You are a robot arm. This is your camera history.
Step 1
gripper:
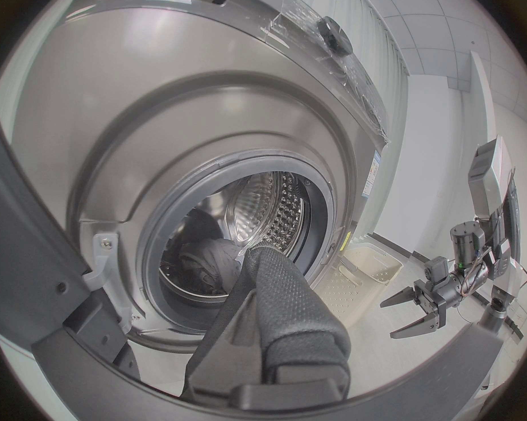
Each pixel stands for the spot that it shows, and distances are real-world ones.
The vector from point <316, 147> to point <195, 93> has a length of 15 cm.
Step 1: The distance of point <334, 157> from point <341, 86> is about 10 cm.
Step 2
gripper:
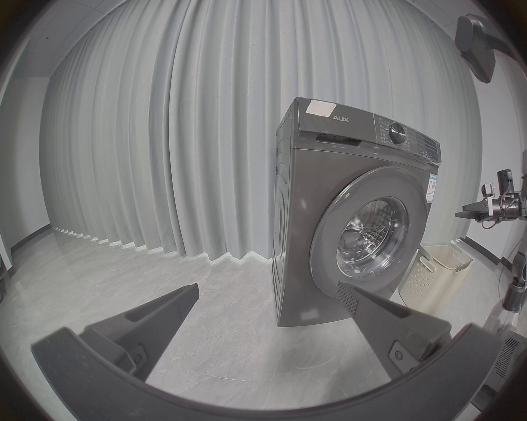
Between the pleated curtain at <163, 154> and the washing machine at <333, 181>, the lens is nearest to the washing machine.
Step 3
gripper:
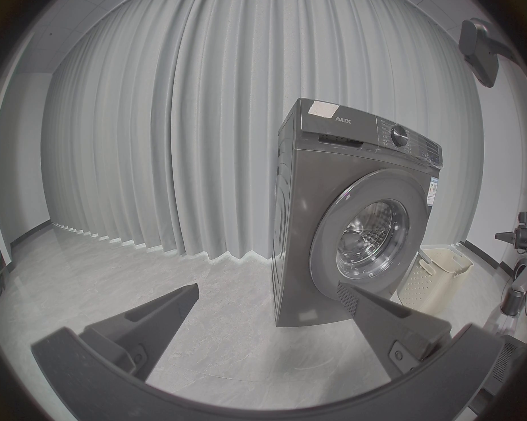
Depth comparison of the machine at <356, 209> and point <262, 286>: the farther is point <262, 286>.
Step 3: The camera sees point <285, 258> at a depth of 42 cm.
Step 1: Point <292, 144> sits 16 cm from the camera.
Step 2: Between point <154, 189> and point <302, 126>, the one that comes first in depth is point <302, 126>.
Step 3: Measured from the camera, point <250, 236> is 104 cm away.
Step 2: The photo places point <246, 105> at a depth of 76 cm.
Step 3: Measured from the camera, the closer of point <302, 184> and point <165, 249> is point <302, 184>.
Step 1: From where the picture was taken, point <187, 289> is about 25 cm away.
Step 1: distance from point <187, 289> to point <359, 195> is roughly 41 cm
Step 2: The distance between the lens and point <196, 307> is 64 cm.
